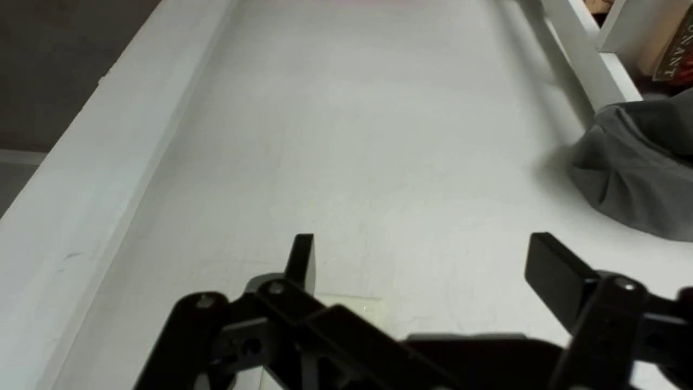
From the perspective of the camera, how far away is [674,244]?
35.1 cm

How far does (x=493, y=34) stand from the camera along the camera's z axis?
0.545 meters

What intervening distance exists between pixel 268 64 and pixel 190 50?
86 millimetres

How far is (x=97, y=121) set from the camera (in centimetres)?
36.5

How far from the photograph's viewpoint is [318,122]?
40.4 centimetres

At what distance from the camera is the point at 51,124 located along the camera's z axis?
5.098ft

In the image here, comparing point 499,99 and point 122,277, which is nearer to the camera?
point 122,277

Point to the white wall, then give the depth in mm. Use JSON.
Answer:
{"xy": [401, 135], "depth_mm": 403}

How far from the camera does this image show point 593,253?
336 mm

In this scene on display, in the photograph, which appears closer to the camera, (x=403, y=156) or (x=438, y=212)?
(x=438, y=212)

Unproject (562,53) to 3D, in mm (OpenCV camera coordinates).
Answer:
(286, -190, 528)

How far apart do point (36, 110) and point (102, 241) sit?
163.6 centimetres

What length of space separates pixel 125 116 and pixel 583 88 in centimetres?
47.2

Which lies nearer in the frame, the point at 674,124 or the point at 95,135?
the point at 674,124

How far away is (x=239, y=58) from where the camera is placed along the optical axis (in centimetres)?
46.5

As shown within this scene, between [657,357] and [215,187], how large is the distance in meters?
0.309

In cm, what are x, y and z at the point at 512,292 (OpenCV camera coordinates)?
(12.7, 7.4, 30.8)

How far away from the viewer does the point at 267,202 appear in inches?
13.26
